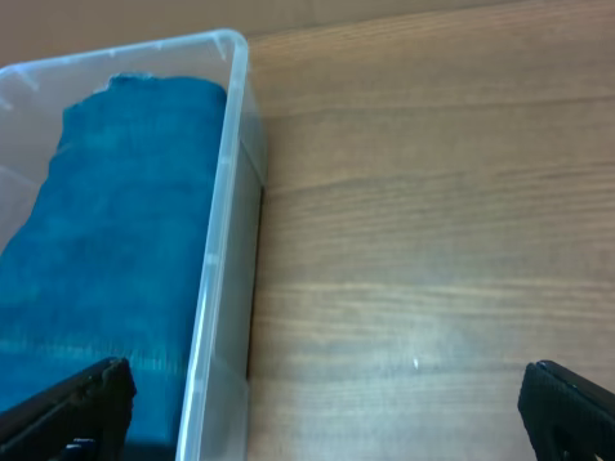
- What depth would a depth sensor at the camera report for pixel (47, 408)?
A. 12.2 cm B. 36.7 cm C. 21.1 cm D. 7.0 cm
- D
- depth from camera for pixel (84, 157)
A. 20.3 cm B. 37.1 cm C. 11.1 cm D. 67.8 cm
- B
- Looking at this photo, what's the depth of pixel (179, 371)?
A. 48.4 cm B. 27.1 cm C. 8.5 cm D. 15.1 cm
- B
